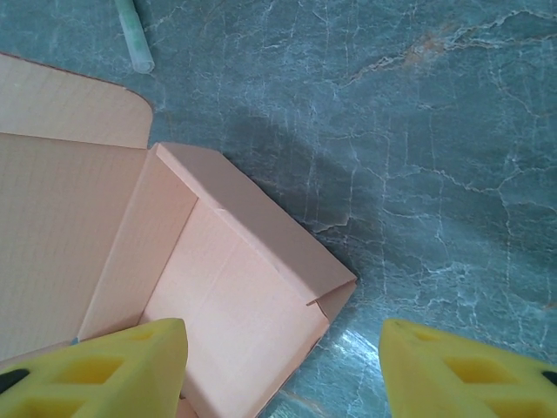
Need depth of the spot at pixel x=132, y=289 from the camera. Give it in cm. Reply in plain English.
The spot at pixel x=132, y=289 appears at a camera distance of 21 centimetres.
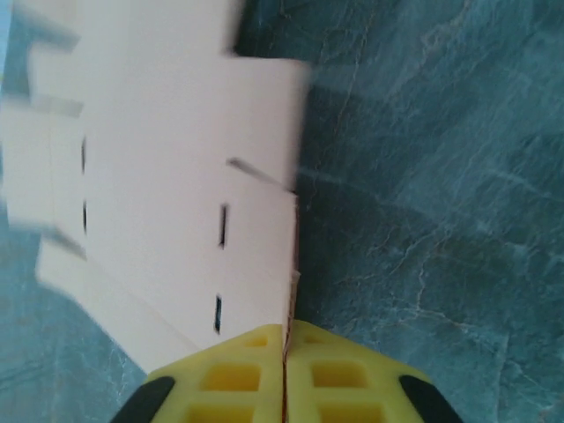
Need depth of the spot at pixel x=352, y=299 from the camera. Give it in cm. Reply in plain English.
The spot at pixel x=352, y=299 appears at a camera distance of 12 centimetres.
